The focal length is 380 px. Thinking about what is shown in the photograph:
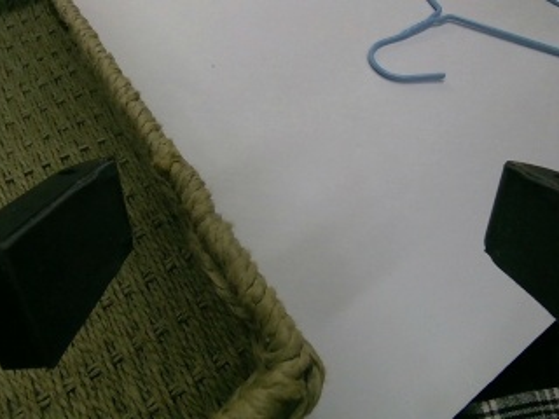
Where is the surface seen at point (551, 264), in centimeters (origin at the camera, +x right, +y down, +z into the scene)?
(5.4, 1.1, 7.4)

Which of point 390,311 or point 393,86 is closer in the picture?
point 390,311

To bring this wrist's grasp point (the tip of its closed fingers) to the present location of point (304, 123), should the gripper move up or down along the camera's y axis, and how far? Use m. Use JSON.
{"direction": "up", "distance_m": 0.054}

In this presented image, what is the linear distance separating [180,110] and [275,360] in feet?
0.74

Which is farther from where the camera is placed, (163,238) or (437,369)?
(163,238)

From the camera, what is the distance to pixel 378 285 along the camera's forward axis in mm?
199

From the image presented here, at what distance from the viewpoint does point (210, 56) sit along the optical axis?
0.951 feet

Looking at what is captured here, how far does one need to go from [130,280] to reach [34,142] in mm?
116

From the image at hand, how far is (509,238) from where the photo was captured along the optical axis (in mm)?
83

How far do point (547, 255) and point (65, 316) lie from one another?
9.4cm

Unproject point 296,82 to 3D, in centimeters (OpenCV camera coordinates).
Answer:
(1.2, -9.3, 27.7)

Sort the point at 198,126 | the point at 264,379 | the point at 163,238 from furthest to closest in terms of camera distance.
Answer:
the point at 198,126, the point at 163,238, the point at 264,379

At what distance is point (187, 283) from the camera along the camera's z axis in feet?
0.63

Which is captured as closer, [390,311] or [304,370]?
[304,370]

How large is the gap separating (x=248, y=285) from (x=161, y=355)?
124 mm

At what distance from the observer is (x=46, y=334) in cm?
6.6

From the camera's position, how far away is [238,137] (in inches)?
9.81

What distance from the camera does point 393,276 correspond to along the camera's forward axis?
20.1 cm

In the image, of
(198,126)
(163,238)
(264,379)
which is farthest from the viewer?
(198,126)

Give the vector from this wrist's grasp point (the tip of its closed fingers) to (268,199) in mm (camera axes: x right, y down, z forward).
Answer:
(-13, -1, 117)

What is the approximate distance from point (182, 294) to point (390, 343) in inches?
4.14

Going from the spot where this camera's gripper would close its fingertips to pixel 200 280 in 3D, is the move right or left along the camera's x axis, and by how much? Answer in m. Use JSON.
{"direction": "left", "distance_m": 0.047}

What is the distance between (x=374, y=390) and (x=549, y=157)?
0.19m

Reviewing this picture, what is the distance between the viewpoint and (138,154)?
0.23m

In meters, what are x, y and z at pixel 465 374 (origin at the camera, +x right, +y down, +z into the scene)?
(0.088, 0.078, 0.177)

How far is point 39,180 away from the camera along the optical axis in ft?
0.72

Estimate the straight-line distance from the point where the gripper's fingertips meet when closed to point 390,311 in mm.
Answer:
113
